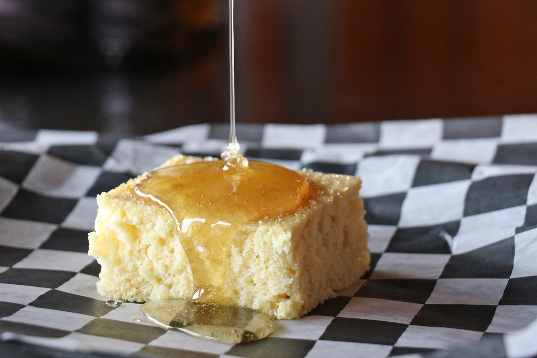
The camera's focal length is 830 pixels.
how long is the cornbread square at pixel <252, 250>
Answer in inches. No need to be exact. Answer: 3 in.
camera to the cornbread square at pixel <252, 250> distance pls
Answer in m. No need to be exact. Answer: Approximately 0.23 m.
